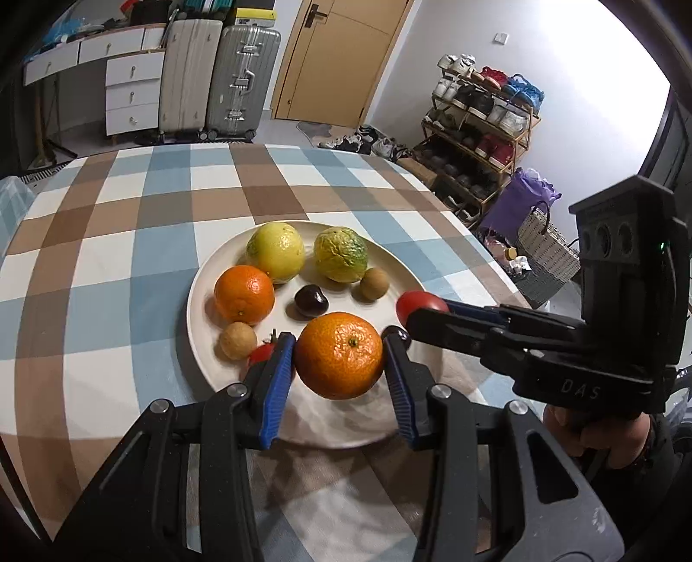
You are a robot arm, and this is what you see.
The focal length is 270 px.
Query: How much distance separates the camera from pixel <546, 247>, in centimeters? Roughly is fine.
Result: The camera is 84cm from pixel <546, 247>.
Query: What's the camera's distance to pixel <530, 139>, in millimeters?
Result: Depth: 1228mm.
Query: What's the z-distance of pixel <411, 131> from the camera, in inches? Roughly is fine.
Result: Around 82in.
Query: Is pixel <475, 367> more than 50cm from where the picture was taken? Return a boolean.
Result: False
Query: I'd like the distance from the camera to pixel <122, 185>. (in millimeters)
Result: Around 244mm.
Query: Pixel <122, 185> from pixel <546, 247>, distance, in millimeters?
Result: About 1267mm.
